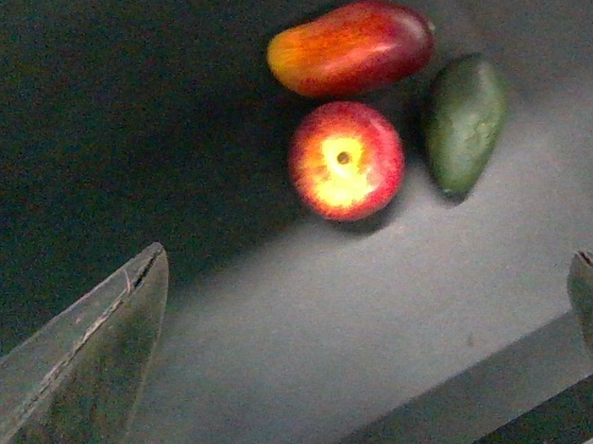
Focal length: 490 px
If we want the red-orange elongated fruit at x=352, y=48 and the dark green elongated fruit at x=462, y=125 less likely to touch, which way should the dark green elongated fruit at x=462, y=125 be nudged sideways in the picture, left or right?
Answer: right
If the dark green elongated fruit at x=462, y=125 tows the red apple behind it, which way is the pair heading in the image, right or left?
Answer: right
